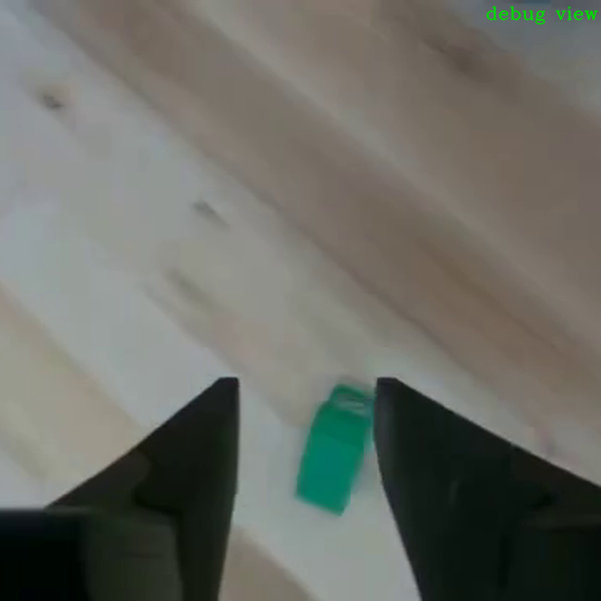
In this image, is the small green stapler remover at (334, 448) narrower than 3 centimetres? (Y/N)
Y

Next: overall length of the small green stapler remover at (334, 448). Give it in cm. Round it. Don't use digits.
Four centimetres

